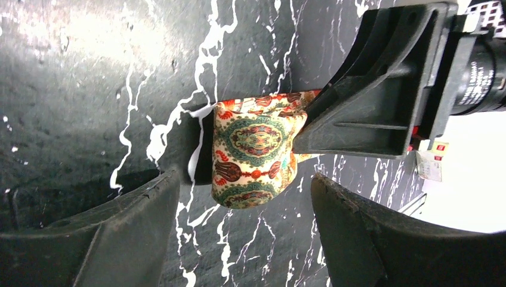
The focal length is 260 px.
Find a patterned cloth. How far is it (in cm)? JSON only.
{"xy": [253, 155], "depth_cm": 15.7}
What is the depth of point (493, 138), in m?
0.597
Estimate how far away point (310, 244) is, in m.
0.306
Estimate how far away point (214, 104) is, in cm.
16.7
